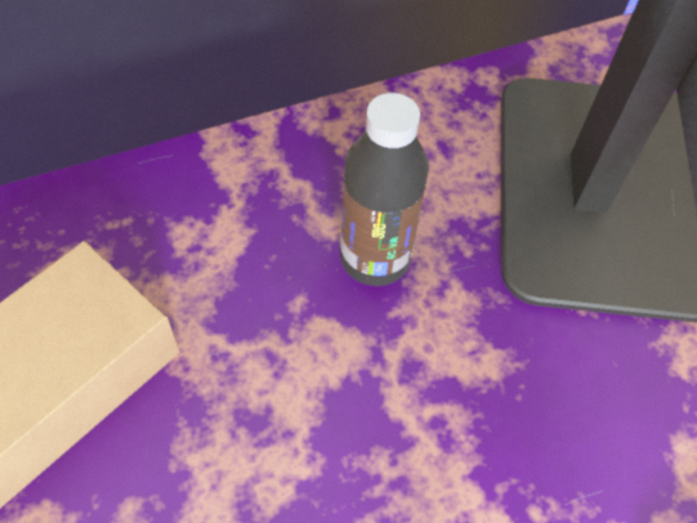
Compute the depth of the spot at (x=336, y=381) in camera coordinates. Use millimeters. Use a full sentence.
In camera coordinates, the spot at (x=336, y=381) has a depth of 520 mm.
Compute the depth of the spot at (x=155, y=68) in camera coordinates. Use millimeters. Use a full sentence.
In camera coordinates, the spot at (x=155, y=68) has a depth of 777 mm.
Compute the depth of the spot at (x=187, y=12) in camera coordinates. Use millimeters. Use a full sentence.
In camera coordinates, the spot at (x=187, y=12) has a depth of 736 mm.
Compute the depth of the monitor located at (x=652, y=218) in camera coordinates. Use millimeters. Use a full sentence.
In camera coordinates, the monitor located at (x=652, y=218) has a depth of 587 mm.
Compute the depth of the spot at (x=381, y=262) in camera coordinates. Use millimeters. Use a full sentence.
In camera coordinates, the spot at (x=381, y=262) has a depth of 531 mm.
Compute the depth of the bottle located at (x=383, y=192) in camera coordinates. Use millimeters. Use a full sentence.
In camera coordinates, the bottle located at (x=383, y=192) has a depth of 465 mm.
